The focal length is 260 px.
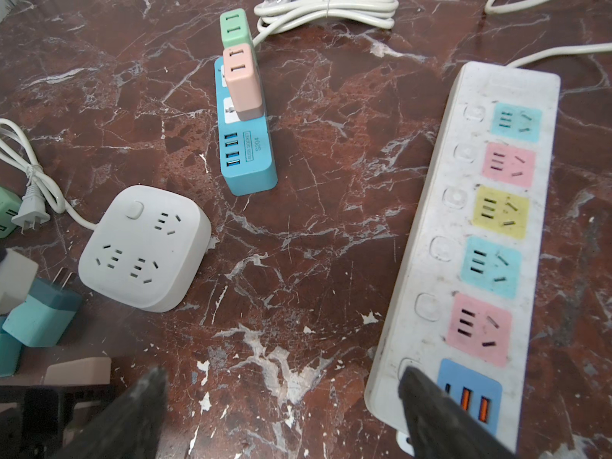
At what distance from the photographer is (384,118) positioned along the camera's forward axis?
287mm

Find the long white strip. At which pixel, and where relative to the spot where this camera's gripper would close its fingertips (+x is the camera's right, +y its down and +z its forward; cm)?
[479, 238], offset (13.6, -4.5, 10.9)

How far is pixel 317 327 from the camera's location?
0.697ft

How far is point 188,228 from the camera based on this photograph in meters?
0.217

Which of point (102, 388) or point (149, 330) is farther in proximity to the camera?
point (149, 330)

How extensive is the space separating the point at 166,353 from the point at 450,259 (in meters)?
0.235

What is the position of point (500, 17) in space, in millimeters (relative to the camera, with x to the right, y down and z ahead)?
(226, -234, 332)

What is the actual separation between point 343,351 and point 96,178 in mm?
318

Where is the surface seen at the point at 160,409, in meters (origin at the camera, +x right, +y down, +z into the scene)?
(-0.051, 0.059, 0.086)

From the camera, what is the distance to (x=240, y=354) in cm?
20.7

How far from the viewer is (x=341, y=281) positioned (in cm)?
22.5

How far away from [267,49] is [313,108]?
12.0 centimetres

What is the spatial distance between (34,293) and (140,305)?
10.6 cm

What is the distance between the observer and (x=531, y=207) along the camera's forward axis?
210mm

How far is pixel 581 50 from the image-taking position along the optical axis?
296 mm

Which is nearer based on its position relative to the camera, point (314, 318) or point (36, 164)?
point (314, 318)

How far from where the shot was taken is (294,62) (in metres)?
0.328

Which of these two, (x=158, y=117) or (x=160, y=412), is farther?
(x=158, y=117)
